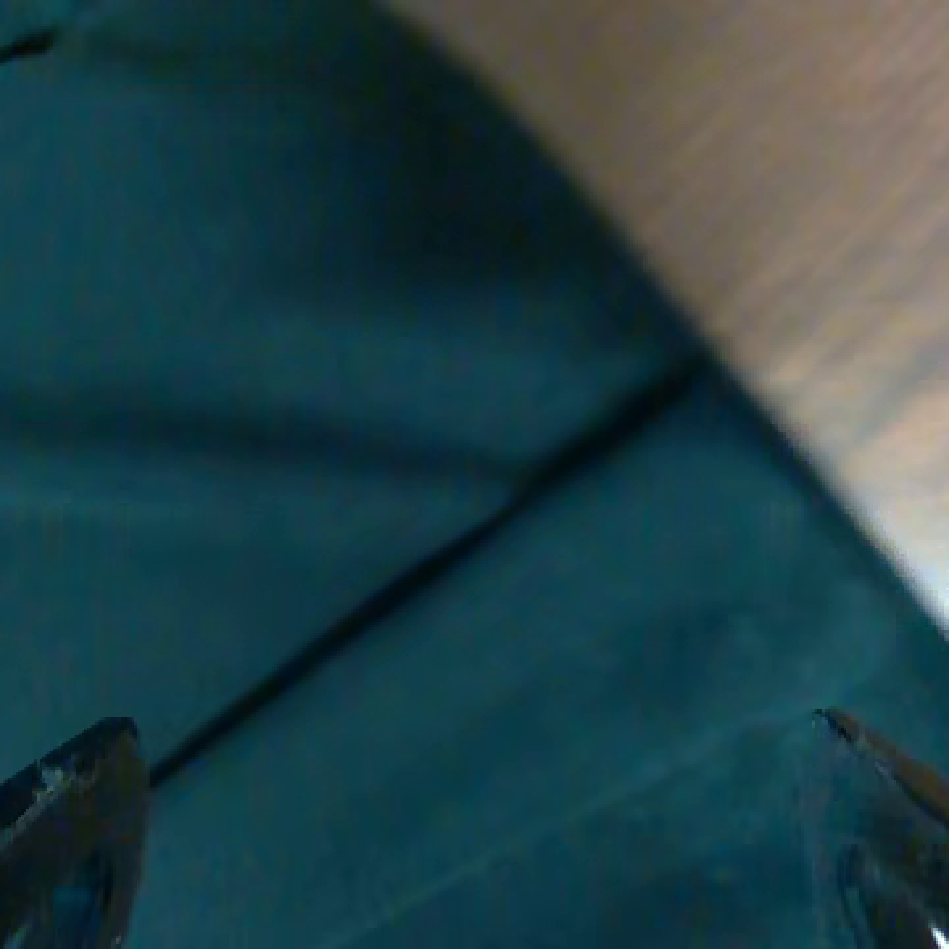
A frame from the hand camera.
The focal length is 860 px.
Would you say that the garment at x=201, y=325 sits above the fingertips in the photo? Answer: Yes.
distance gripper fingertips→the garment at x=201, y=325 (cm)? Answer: 14.1 centimeters.
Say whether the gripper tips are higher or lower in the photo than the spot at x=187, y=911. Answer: Higher.
